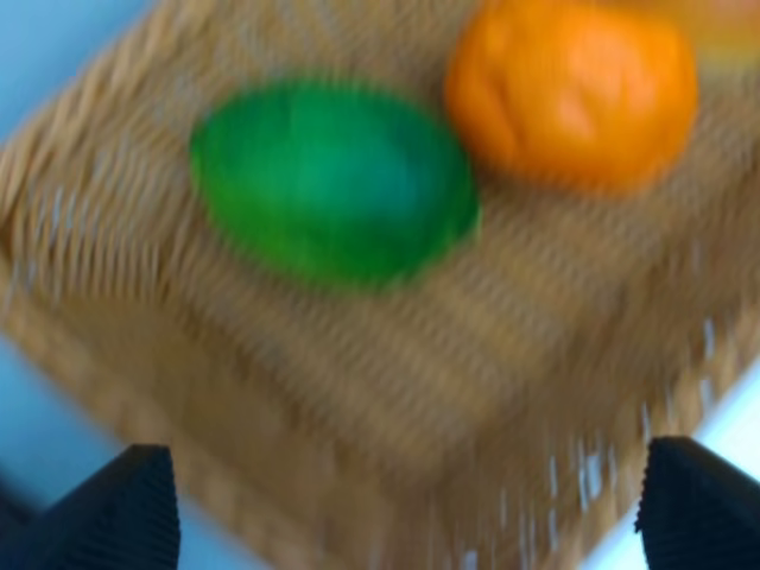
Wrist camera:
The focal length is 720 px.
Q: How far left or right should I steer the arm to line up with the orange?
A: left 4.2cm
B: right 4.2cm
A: B
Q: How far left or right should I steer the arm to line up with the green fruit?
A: Left 1.8cm
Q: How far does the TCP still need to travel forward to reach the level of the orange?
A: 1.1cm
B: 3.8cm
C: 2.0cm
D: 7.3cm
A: D
